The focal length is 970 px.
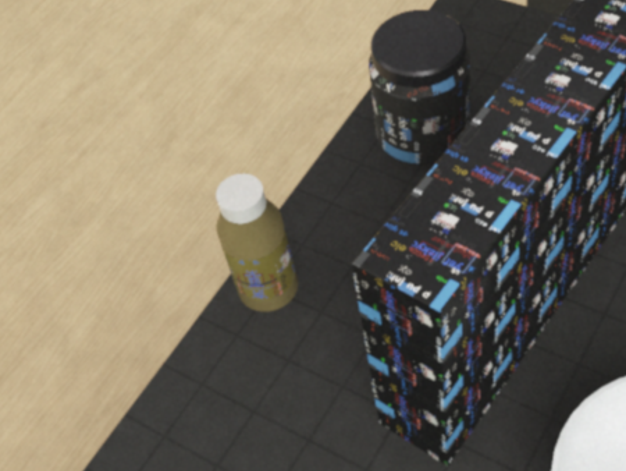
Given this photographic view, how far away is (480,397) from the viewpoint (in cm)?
59.5

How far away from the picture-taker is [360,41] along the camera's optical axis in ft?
6.501

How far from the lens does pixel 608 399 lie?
0.581 metres

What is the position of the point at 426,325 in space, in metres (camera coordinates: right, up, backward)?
(0.056, -0.044, -0.478)

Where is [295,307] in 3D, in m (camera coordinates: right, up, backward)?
(-0.012, -0.051, -0.690)

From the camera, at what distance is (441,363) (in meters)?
0.499

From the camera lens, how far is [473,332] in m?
0.519

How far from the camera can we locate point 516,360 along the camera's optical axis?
630 mm

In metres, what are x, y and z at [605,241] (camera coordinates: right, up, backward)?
(0.208, -0.004, -0.688)

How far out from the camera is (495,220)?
48.4cm

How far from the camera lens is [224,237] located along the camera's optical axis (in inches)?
24.95

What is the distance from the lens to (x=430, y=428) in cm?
57.6
